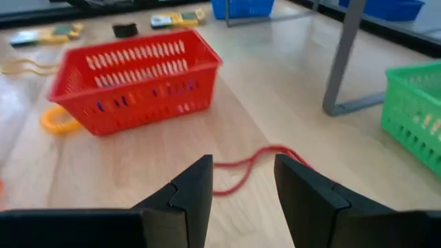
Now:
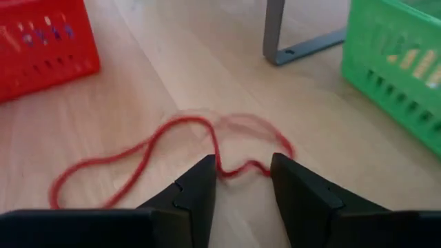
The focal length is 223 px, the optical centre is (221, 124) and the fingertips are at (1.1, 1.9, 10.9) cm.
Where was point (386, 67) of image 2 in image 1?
[412, 125]
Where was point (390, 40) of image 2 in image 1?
[414, 109]
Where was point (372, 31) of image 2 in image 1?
[402, 102]
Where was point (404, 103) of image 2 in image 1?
[425, 150]
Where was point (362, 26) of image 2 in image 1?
[395, 98]
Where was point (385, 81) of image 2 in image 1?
[412, 134]
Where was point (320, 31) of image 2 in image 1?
[364, 93]
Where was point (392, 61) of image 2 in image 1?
[416, 122]
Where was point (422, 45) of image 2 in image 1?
[432, 116]
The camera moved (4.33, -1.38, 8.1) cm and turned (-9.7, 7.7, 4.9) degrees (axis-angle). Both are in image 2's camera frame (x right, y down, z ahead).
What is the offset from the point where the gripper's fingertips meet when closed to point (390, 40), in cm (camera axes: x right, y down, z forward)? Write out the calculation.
In image 1: (414, 109)
Lens distortion: small
Corrected for the turn = (414, 109) rotated by (9.7, -7.7, -4.9) degrees = (368, 59)
Shift in x = 368 - 390 = -22 px
Pixels from centre = 368 - 221 = 147 px
Depth = (focal length · move right - pixels from centre · move ahead) / shift = (223 · 4.33 - 147 · 8.1) / (-22) = (965.59 - 1190.7) / (-22) = -225.11 / (-22) = 10.2 cm
Right of the camera = (x - centre x) · depth / focal length = (390 - 221) · 10.2 / 223 = 7.7 cm
Down from the camera = (y - centre y) · depth / focal length = (40 - 124) · 10.2 / 223 = -3.8 cm
From the fingertips = (right, down, depth) - fingertips = (7.7, -3.8, 10.2) - (1.1, 1.9, 10.9) = (6.6, -5.7, -0.7) cm
Would the fingertips close on that exact spot? no
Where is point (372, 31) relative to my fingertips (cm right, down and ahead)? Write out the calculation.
In image 1: (402, 102)
Lens distortion: small
Corrected for the turn = (402, 102) rotated by (9.7, -7.7, -4.9) degrees = (358, 53)
Shift in y = 53 - 31 = 22 px
Pixels from centre = 53 - 124 = -71 px
Depth = (focal length · move down - pixels from centre · move ahead) / shift = (223 · (-1.38) - (-71) · 8.1) / 22 = (-307.74 - (-575.1)) / 22 = 267.36 / 22 = 12.2 cm
Right of the camera = (x - centre x) · depth / focal length = (372 - 221) · 12.2 / 223 = 8.3 cm
Down from the camera = (y - centre y) · depth / focal length = (31 - 124) · 12.2 / 223 = -5.1 cm
From the fingertips = (right, down, depth) - fingertips = (8.3, -5.1, 12.2) - (1.1, 1.9, 10.9) = (7.2, -7.0, 1.3) cm
Would the fingertips close on that exact spot? no
